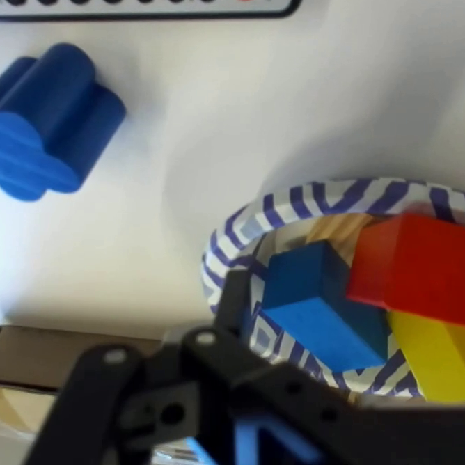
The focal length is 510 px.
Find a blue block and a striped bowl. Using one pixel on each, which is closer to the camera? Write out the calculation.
Blue block: pixel (326, 314), depth ≈ 19.5 cm
Striped bowl: pixel (361, 195), depth ≈ 14.8 cm
Depths: 14.8 < 19.5
Closer to the camera: striped bowl
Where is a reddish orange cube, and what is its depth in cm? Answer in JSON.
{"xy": [424, 268], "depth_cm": 13.7}
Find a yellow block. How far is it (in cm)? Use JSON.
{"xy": [452, 363], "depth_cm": 20.3}
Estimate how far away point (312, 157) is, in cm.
19.6
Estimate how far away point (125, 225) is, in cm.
24.8
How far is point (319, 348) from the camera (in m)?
0.22
